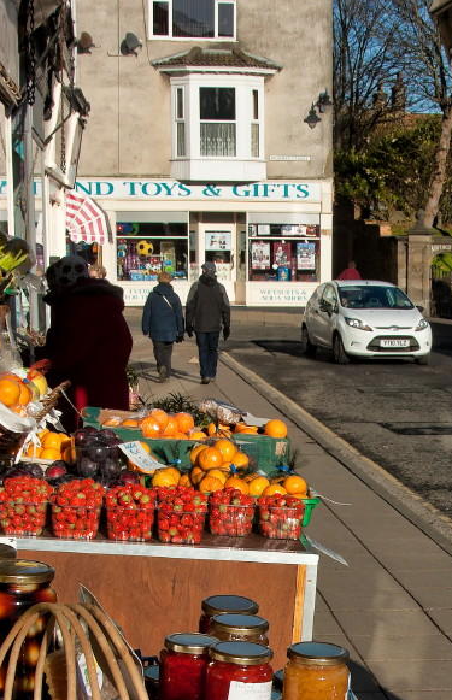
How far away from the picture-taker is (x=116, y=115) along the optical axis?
41.3 metres

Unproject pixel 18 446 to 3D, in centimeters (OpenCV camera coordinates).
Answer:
(-99, 46, 565)

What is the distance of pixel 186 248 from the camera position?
1666 inches

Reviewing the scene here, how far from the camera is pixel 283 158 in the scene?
137ft

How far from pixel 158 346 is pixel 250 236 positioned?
23.2m

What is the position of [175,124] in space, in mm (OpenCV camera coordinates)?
(-1728, -7777, 41474)

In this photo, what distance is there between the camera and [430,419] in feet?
50.0

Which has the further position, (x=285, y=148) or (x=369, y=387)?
(x=285, y=148)

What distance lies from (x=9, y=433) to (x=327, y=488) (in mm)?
6173

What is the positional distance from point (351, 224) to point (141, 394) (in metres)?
33.8

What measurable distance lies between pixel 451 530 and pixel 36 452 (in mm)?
4471

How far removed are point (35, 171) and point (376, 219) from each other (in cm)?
3684

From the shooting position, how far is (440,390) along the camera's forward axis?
1821cm

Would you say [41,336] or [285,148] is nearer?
[41,336]

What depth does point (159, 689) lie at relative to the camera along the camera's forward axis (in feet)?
11.7

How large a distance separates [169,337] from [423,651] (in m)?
12.8

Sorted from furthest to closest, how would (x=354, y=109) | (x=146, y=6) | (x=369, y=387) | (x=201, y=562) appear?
1. (x=354, y=109)
2. (x=146, y=6)
3. (x=369, y=387)
4. (x=201, y=562)

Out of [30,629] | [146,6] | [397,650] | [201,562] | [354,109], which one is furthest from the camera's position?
[354,109]

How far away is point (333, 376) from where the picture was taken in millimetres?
20392

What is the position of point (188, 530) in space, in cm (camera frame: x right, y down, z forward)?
(-16, 76, 491)

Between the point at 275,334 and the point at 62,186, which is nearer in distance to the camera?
the point at 62,186

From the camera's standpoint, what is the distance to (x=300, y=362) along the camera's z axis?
75.4 ft

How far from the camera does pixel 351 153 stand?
49546 mm
